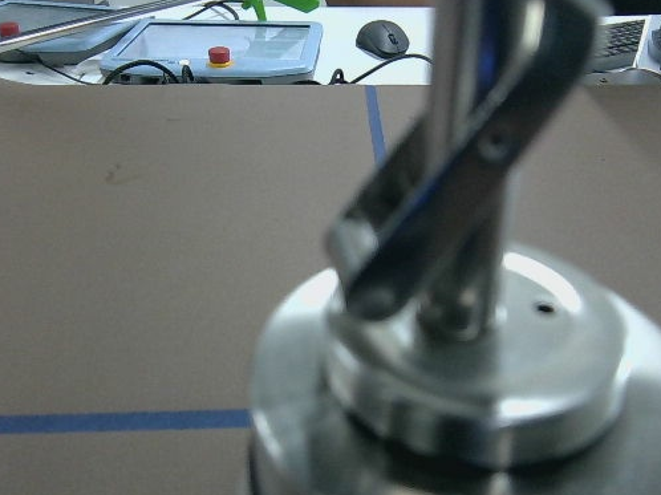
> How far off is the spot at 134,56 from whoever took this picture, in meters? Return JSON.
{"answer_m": 0.891}
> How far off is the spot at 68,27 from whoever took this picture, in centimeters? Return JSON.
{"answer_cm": 91.4}
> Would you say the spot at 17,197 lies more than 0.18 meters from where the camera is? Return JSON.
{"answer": true}
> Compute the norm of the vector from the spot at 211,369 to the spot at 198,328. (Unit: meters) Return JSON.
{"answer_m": 0.031}
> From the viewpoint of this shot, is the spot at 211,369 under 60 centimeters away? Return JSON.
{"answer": true}
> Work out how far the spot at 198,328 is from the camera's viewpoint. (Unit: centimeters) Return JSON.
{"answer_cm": 31.8}
